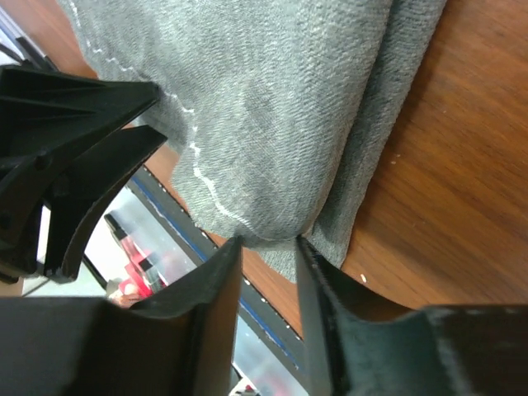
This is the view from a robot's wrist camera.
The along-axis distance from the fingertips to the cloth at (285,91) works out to 1.9 cm.
